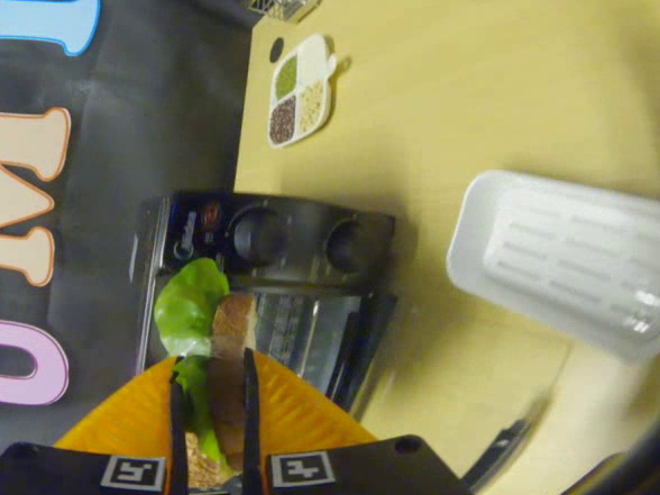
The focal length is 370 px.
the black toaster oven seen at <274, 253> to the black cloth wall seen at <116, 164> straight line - 21.1 inches.
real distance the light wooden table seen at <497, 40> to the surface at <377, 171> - 7.2 inches.
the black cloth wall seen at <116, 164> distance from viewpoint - 22.4 inches.
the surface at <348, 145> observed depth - 15.5 inches.
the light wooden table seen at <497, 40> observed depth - 8.5 inches.
